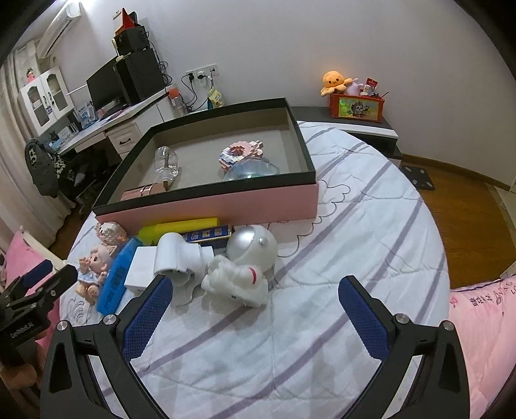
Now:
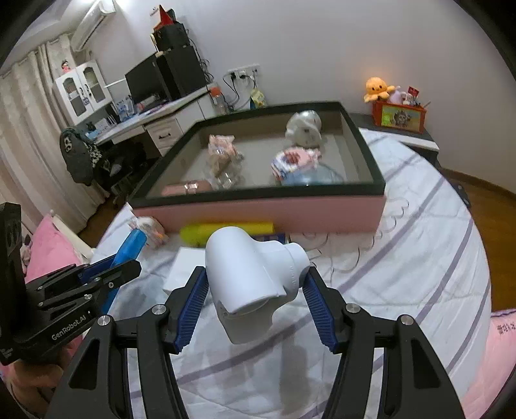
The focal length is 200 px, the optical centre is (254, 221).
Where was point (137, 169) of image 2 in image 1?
[100, 176]
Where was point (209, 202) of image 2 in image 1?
[160, 203]
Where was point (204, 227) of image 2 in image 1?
[159, 226]
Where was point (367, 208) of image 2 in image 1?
[301, 196]
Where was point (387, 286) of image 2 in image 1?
[327, 266]
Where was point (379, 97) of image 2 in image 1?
[336, 89]
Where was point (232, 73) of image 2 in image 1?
[190, 74]
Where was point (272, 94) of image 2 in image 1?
[230, 93]
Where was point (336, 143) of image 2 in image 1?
[281, 137]
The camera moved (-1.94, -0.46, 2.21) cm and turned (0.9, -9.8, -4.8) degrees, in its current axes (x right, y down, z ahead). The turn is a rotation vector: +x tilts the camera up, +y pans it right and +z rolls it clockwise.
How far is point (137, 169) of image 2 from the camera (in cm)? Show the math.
In image 1: (100, 176)
Lens distortion: too large to triangulate
Depth ≈ 163.3 cm
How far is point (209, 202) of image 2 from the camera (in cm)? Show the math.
In image 1: (160, 203)
Lens distortion: too large to triangulate
Depth ≈ 18.2 cm
